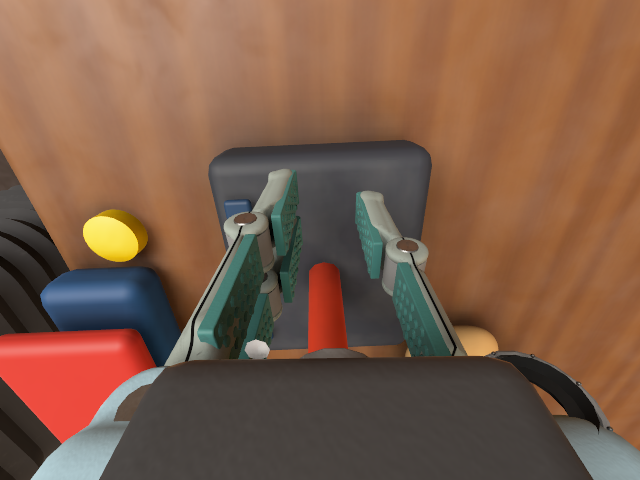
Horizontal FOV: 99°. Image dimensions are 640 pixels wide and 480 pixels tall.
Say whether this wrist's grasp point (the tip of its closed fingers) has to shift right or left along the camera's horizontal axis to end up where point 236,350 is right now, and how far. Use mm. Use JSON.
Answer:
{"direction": "left", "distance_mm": 25}

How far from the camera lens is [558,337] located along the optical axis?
32.0 centimetres

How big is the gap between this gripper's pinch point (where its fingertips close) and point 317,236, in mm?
64

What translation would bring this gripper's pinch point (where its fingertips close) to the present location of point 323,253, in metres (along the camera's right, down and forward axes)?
(-0.001, 0.017, 0.070)

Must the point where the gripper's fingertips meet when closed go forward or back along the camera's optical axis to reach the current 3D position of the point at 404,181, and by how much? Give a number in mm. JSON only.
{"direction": "forward", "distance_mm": 45}

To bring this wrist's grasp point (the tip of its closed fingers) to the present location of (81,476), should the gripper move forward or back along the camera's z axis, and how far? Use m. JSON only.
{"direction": "back", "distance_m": 0.099}

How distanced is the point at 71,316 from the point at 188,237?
115mm

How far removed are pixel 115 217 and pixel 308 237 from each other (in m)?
0.164

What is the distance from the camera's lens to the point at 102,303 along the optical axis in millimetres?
228

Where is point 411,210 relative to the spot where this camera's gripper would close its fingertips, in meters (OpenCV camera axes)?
(0.059, -0.013, 0.055)

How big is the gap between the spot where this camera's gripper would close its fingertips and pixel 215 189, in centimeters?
9.0

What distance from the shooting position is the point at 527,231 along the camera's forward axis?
0.253m

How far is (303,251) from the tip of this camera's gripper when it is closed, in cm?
7.2

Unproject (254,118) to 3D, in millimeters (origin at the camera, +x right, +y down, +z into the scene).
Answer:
(-49, -91, 204)

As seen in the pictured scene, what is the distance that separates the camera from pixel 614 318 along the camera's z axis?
0.307 m

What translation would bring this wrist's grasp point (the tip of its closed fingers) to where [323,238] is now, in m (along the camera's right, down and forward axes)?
(-0.001, 0.006, 0.064)

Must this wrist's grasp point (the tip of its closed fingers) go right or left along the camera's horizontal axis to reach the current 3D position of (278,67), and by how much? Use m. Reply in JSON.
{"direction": "left", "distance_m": 0.033}

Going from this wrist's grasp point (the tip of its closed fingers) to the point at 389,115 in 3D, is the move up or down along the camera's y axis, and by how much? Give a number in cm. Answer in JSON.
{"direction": "up", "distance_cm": 8.6}

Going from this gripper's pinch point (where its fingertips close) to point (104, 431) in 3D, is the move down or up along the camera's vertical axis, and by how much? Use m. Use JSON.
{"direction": "down", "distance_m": 0.034}

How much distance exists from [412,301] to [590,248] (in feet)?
0.974
